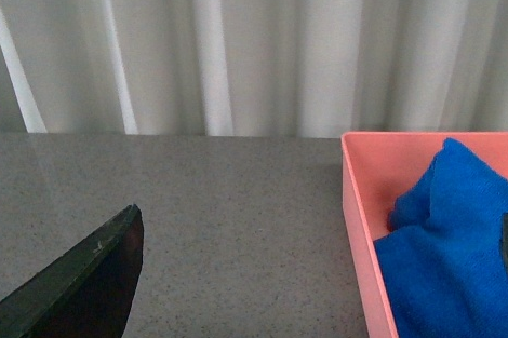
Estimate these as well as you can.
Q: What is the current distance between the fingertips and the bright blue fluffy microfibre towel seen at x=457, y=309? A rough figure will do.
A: approx 33 centimetres
